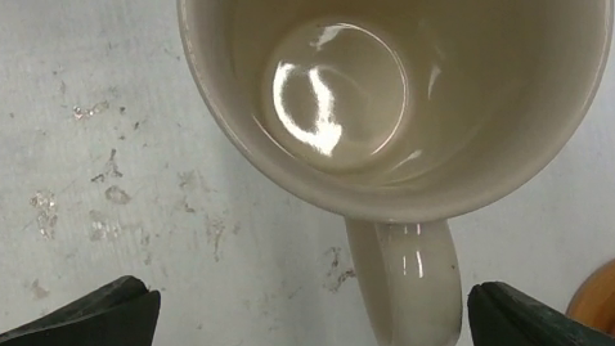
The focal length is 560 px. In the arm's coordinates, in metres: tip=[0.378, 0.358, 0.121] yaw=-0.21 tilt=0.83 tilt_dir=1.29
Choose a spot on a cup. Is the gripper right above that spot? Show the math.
Cup: pixel (395, 36)
Where the gripper would land: (295, 251)
Offset right in the image ≈ 0.032 m
Offset up in the image ≈ 0.079 m
Image right, in the arm's axes = (cos(yaw), sin(yaw)) = (cos(-0.21), sin(-0.21)) = (0.978, -0.208)
Image up, in the arm's axes = (-sin(yaw), cos(yaw)) = (0.208, 0.978)
Move = offset right × image right + offset up × image up = 0.032 × (0.978, -0.208) + 0.079 × (0.208, 0.978) = (0.048, 0.071) m
New position = tip + move = (0.378, 0.358) + (0.048, 0.071) = (0.426, 0.429) m
Length of the move = √(0.048² + 0.071²) = 0.086 m
Lined up (within 0.02 m)? 0.086 ≥ 0.02, so no
